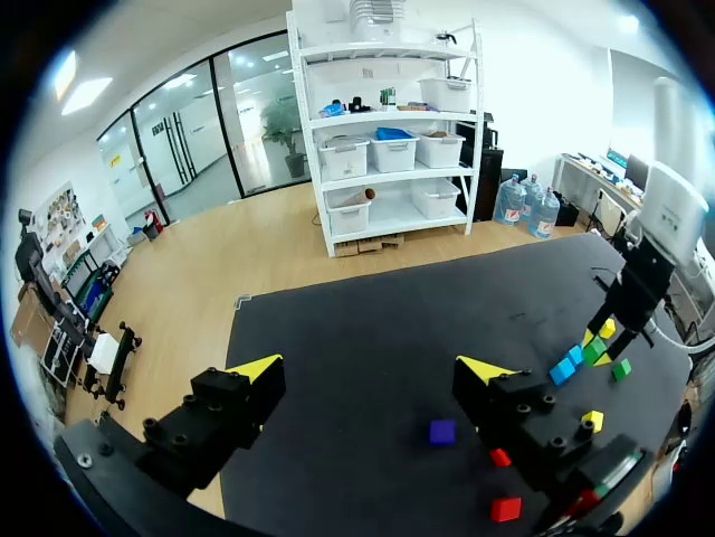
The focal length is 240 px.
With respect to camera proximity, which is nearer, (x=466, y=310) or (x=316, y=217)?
(x=466, y=310)

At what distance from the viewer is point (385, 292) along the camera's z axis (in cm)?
44.7

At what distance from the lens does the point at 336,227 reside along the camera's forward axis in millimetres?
1621

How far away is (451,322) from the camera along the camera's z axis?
1.259ft

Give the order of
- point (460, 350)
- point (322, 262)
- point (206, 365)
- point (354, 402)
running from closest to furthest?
point (354, 402)
point (460, 350)
point (206, 365)
point (322, 262)

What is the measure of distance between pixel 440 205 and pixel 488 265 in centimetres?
127.3

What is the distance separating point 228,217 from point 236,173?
2.165 feet

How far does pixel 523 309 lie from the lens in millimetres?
384

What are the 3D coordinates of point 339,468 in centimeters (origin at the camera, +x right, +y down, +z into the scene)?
(-3.7, 24.9, 22.3)

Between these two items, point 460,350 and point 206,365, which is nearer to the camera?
point 460,350

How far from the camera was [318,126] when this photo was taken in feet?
3.711

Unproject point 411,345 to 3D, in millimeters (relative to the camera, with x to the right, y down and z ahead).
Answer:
(70, 115, 361)

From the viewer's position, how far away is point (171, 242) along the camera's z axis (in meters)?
2.218

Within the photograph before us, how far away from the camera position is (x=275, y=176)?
2776mm

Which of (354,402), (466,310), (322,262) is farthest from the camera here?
(322,262)

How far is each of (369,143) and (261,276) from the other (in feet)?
3.946

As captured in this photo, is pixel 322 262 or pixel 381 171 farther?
pixel 322 262

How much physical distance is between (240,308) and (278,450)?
0.299 metres

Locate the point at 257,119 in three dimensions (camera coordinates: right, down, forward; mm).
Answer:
(-1352, -1880, 2184)

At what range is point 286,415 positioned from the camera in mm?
279

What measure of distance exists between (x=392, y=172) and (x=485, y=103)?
1.313 metres

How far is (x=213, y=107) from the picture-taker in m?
1.897

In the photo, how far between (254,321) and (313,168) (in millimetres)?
1139
